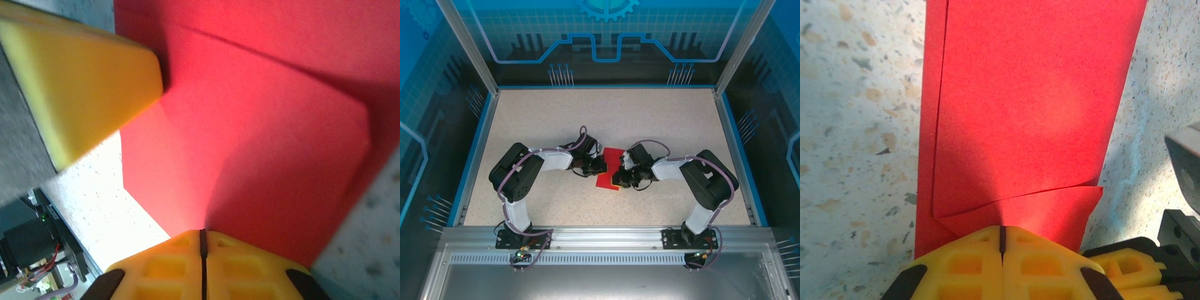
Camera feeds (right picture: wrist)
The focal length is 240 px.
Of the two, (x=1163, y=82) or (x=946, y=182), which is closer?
(x=946, y=182)

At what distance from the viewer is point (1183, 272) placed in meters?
0.110

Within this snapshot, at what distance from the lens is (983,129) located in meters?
0.075

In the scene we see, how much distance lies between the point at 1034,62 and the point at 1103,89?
46 mm

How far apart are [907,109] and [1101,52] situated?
83mm

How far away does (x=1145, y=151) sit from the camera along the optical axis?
16.4 centimetres

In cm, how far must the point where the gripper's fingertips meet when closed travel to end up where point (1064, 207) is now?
3.7

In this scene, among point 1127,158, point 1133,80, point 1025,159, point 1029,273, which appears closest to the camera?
point 1029,273

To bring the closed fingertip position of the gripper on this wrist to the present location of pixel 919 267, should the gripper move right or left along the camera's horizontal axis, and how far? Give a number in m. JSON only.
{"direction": "left", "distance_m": 0.022}

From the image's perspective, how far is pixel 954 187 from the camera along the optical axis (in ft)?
0.246

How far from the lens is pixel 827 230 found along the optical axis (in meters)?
0.057

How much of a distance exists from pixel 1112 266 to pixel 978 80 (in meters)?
0.115

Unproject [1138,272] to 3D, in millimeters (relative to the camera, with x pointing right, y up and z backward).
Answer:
(66, -58, -115)

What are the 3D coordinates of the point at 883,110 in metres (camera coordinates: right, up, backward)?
(-0.027, 0.009, -0.057)

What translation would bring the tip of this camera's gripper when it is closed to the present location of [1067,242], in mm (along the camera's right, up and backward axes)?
(34, -15, -34)

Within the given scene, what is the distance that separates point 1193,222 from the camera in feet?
0.434

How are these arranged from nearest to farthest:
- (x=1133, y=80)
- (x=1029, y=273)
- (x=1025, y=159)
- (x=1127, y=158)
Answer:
1. (x=1029, y=273)
2. (x=1025, y=159)
3. (x=1133, y=80)
4. (x=1127, y=158)

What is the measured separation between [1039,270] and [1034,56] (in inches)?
2.61

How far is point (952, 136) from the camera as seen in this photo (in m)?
0.070

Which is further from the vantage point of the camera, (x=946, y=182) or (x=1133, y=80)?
(x=1133, y=80)

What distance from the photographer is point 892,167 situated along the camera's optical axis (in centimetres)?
6.2

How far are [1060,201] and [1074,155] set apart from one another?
0.022 meters

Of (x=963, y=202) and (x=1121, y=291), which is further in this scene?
(x=1121, y=291)

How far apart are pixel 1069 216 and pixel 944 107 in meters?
0.086

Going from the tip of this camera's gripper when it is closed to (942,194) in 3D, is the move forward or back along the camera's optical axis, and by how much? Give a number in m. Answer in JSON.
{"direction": "back", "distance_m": 0.020}

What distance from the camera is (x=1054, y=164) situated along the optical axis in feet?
0.334

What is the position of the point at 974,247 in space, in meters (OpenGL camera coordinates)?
(-0.008, -0.029, -0.072)
